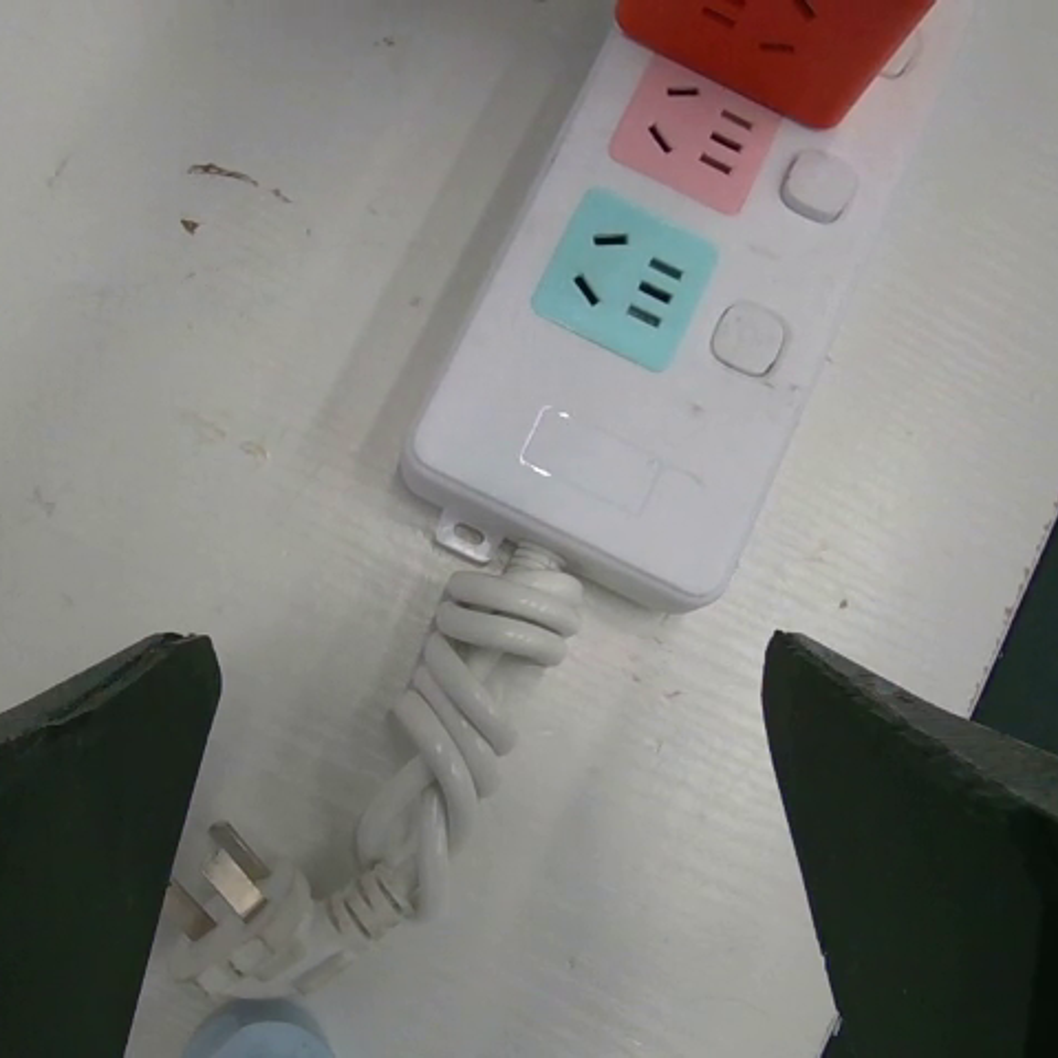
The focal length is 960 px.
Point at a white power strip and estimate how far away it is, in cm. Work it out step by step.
Pixel: (598, 446)
Endpoints: (532, 197), (835, 328)
Apparent span = sqrt((835 - 532)^2 + (328 - 197)^2) = 330 px
Actual span ≈ 7.4 cm
Depth = focal length * actual span / apparent span = 960 * 7.4 / 330 = 21.5 cm
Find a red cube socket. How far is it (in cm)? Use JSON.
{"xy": [799, 54], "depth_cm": 20.0}
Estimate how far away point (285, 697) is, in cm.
22.4
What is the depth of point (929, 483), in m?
0.242
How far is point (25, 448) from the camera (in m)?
0.228
